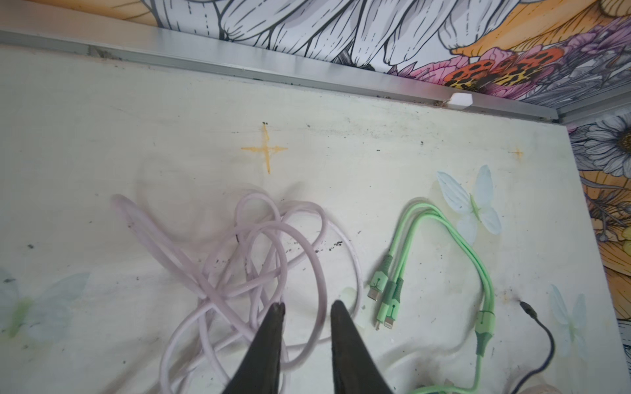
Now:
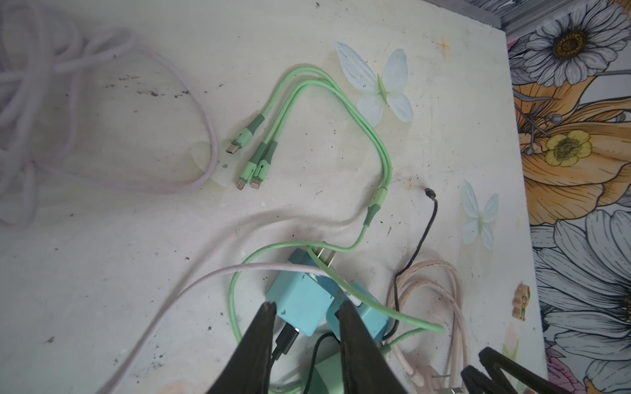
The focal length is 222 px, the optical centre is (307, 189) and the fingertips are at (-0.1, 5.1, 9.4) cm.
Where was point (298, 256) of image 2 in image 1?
out of view
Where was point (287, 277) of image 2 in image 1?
out of view
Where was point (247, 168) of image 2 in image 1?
[382, 309]
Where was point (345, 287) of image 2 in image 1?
out of view
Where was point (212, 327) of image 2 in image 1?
out of view
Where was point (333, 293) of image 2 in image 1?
out of view
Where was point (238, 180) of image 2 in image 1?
[375, 321]
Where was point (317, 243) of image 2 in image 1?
[446, 386]
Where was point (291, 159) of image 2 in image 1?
[411, 290]
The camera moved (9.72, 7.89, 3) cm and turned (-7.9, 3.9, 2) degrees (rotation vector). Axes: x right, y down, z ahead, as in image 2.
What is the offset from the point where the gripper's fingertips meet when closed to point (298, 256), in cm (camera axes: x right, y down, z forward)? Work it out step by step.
Match in image 1: out of view, so can't triangulate
Depth ≈ 17.4 cm
Right of the camera ≈ -0.7 cm
Down from the camera ≈ 4.9 cm
Offset = (right, down, depth) - fingertips = (-0.7, 4.9, 17.4) - (-0.1, 5.1, 9.4) = (-0.6, -0.2, 8.0) cm
Is that point where the fingertips would close? no
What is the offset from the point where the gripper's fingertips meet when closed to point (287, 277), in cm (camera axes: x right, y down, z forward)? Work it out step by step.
Match in image 1: out of view, so can't triangulate
Depth ≈ 16.1 cm
Right of the camera ≈ -1.5 cm
Down from the camera ≈ 6.0 cm
Offset = (right, down, depth) - fingertips = (-1.5, 6.0, 16.1) - (-0.1, 5.1, 9.4) = (-1.4, 0.9, 6.7) cm
Is that point where the fingertips would close? no
